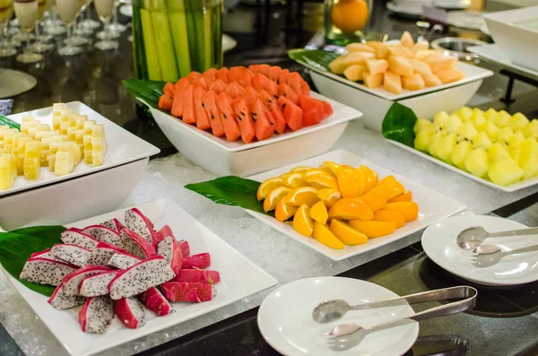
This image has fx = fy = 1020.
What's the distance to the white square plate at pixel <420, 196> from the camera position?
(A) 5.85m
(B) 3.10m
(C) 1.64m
(C)
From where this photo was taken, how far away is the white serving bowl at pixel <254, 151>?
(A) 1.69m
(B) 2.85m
(A)
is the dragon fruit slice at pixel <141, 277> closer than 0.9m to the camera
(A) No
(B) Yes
(A)
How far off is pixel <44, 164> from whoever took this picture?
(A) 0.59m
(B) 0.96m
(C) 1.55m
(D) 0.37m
(C)
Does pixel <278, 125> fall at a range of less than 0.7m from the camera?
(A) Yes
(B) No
(B)
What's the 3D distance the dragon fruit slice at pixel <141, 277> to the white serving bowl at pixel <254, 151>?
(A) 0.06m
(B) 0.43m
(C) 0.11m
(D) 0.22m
(B)
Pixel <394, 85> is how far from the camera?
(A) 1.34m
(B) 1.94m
(B)
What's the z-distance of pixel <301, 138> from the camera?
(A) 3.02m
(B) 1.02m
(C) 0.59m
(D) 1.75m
(D)
